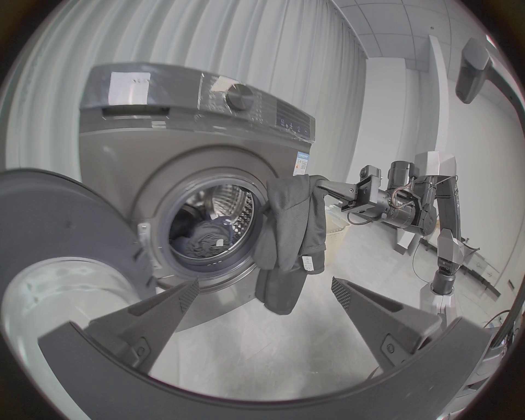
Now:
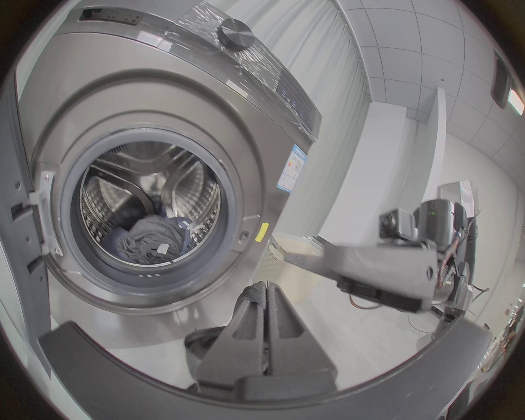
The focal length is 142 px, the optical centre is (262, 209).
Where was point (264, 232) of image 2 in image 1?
hidden
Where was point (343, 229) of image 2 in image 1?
hidden
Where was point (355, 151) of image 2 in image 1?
[361, 112]
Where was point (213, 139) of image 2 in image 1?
[244, 172]
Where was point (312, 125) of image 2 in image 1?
[308, 133]
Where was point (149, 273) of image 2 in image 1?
[214, 261]
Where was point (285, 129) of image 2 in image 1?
[288, 145]
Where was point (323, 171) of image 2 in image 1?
[331, 141]
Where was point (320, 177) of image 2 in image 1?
[330, 147]
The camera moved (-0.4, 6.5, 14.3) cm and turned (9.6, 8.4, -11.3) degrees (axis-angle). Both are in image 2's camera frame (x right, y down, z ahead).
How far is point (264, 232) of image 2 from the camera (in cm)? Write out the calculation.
Match in image 1: hidden, so can't triangulate
Depth ≈ 37.5 cm
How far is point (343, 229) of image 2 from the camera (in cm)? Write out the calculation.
Match in image 1: hidden, so can't triangulate
Depth ≈ 207.9 cm
